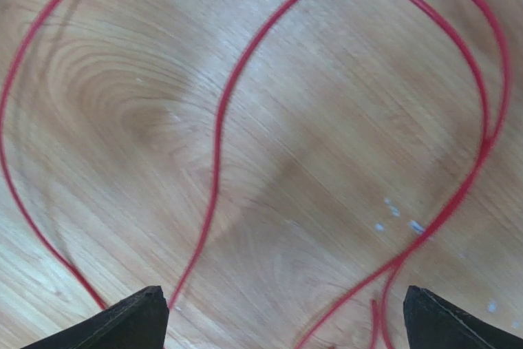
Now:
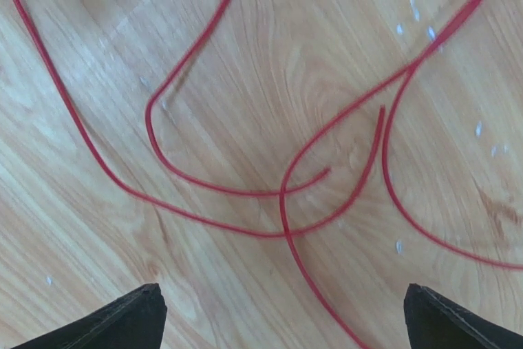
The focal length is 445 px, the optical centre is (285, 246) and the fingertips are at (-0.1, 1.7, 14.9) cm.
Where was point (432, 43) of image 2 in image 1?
[420, 235]
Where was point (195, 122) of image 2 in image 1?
[205, 318]
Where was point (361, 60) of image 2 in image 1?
[344, 258]
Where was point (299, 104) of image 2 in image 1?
[292, 299]
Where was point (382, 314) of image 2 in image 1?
out of view
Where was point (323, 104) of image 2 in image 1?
[316, 298]
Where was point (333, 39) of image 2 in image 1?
[311, 244]
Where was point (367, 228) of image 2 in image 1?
out of view
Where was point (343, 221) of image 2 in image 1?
out of view
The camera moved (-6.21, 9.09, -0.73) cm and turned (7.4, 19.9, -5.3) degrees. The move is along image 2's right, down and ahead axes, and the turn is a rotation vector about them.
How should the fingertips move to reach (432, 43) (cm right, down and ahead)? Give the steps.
In image 1: (420, 235)
Lens distortion: small
With the camera's turn undone = (420, 235) rotated by (-7.4, -19.9, 5.3) degrees = (260, 297)
Disparity in y = 297 − 43 = 254 px
Pixels from centre = 297 − 246 = 51 px
Depth = (focal length × move down − pixels from centre × move ahead) / disparity = (445 × 9.09 − 51 × (-0.73)) / 254 = (4045.05 − (-37.23)) / 254 = 4082.28 / 254 = 16.1 cm
Right of the camera = (x − centre x) × depth / focal length = (432 − 285) × 16.1 / 445 = 5.3 cm
Down from the camera = (y − centre y) × depth / focal length = (43 − 246) × 16.1 / 445 = -7.3 cm
Offset = (right, down, depth) − fingertips = (5.3, -7.3, 16.1) − (-0.1, 1.7, 14.9) = (5.4, -9.0, 1.2) cm
Is that point where the fingertips would close? no
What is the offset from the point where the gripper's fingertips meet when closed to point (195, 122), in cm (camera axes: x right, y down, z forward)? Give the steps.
In image 1: (205, 318)
Lens distortion: small
With the camera's turn undone = (205, 318) rotated by (-7.4, -19.9, 5.3) degrees = (10, 377)
Disparity in y = 377 − 122 = 255 px
Pixels from centre = 377 − 246 = 131 px
Depth = (focal length × move down − pixels from centre × move ahead) / disparity = (445 × 9.09 − 131 × (-0.73)) / 255 = (4045.05 − (-95.63)) / 255 = 4140.68 / 255 = 16.2 cm
Right of the camera = (x − centre x) × depth / focal length = (195 − 285) × 16.2 / 445 = -3.3 cm
Down from the camera = (y − centre y) × depth / focal length = (122 − 246) × 16.2 / 445 = -4.5 cm
Offset = (right, down, depth) − fingertips = (-3.3, -4.5, 16.2) − (-0.1, 1.7, 14.9) = (-3.2, -6.2, 1.3) cm
Is that point where the fingertips would close? no
